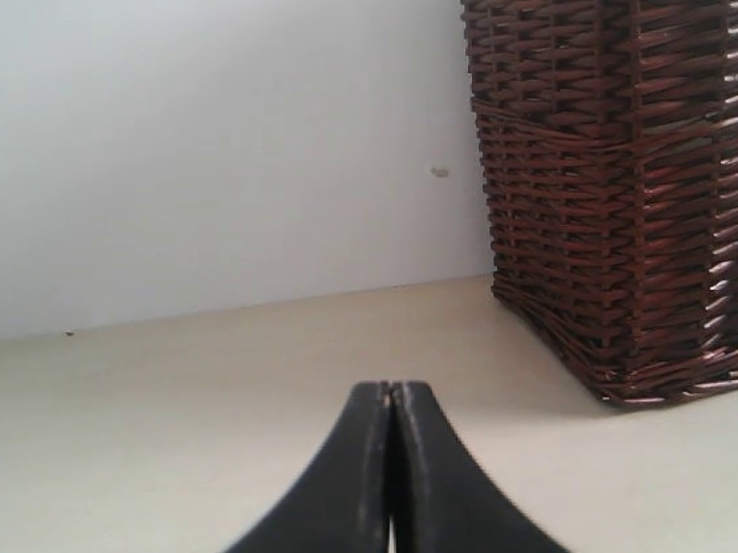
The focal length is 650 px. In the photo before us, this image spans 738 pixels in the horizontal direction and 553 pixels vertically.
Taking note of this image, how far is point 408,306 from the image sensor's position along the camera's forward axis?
680mm

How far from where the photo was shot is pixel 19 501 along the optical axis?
1.547ft

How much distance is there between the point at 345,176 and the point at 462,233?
14.5 cm

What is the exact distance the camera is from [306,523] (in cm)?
7.4

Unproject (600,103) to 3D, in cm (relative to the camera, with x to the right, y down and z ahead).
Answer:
(14.2, -10.6, 39.6)

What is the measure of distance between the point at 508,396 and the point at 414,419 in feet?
1.40

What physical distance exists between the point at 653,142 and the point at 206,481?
36.8cm

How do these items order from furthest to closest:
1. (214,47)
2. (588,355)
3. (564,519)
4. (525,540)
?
1. (214,47)
2. (588,355)
3. (564,519)
4. (525,540)

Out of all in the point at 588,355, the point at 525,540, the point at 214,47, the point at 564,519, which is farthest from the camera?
the point at 214,47

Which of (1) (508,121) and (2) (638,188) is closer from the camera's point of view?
(2) (638,188)

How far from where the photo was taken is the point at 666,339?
450 millimetres

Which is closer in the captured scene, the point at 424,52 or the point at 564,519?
the point at 564,519

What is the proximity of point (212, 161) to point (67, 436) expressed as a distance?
0.946 ft

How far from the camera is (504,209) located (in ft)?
1.88

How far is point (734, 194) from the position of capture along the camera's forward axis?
0.41m

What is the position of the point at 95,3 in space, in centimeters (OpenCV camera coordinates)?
(-25.1, -25.1, 60.5)

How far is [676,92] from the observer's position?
0.38 meters

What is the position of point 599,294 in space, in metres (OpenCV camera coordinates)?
(0.160, 0.012, 0.454)

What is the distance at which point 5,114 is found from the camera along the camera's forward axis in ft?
2.10

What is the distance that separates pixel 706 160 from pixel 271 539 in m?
0.40

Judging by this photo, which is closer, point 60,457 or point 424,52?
point 60,457

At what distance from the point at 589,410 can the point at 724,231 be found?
0.16 metres

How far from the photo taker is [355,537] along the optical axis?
71 mm
